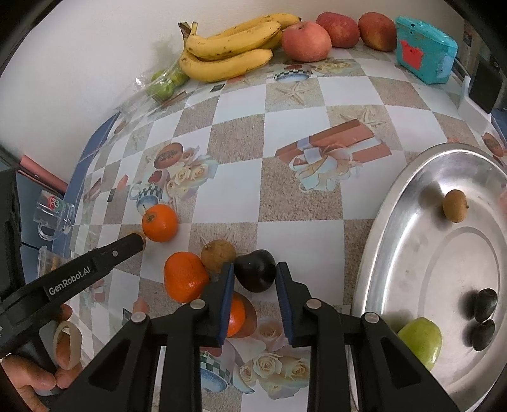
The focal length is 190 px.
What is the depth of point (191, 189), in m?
0.193
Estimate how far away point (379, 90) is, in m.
0.151
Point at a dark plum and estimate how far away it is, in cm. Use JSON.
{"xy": [255, 274], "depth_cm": 11.9}
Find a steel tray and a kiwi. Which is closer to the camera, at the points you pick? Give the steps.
Steel tray: at (396, 203), depth ≈ 9.2 cm
Kiwi: at (219, 255), depth ≈ 13.4 cm
Comparison: 9.2 < 13.4
Closer to the camera: steel tray
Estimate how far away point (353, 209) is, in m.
0.131
